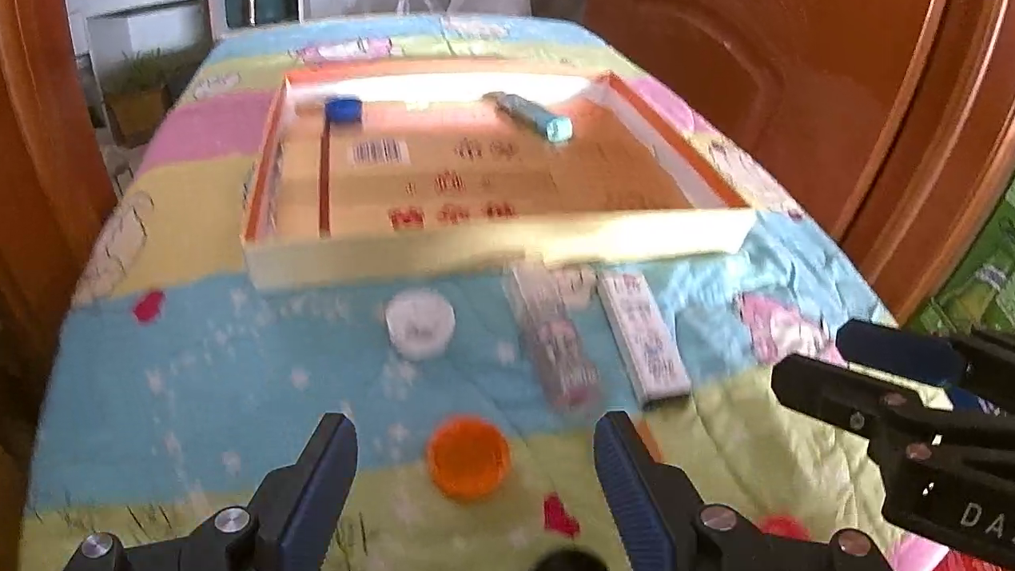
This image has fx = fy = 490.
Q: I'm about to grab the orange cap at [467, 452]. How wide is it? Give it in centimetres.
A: 3
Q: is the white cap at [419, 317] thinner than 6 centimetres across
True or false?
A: true
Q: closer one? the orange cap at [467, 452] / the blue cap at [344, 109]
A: orange cap
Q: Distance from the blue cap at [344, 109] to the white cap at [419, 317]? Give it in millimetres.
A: 217
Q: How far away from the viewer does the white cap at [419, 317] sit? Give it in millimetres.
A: 222
